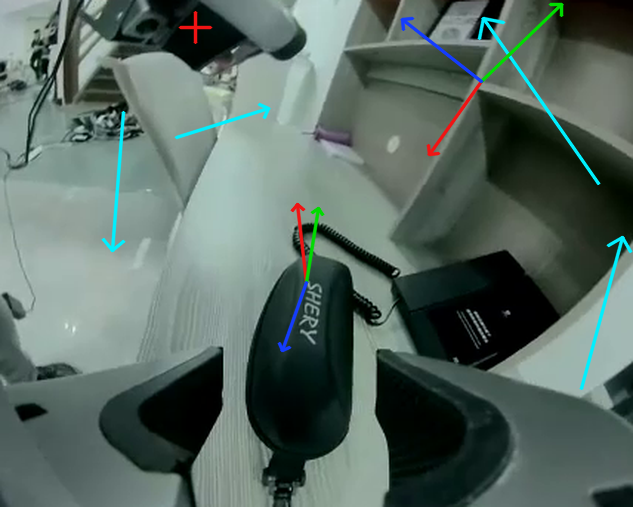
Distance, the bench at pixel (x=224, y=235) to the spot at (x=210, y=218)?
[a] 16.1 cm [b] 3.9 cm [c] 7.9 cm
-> b
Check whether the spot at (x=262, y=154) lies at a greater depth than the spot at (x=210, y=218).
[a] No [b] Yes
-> b
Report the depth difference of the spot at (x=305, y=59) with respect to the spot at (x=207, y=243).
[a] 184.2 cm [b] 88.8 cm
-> b
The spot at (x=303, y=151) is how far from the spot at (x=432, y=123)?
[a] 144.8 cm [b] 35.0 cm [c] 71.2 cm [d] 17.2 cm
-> b
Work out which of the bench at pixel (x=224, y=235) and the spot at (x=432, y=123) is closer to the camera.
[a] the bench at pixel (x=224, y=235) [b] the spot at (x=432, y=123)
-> a
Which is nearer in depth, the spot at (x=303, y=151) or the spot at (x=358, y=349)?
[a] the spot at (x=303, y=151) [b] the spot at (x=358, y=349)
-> b
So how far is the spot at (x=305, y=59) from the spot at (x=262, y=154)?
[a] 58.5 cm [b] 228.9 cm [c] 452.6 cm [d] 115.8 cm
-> d
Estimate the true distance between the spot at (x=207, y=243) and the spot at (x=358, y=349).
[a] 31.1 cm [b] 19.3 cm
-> b
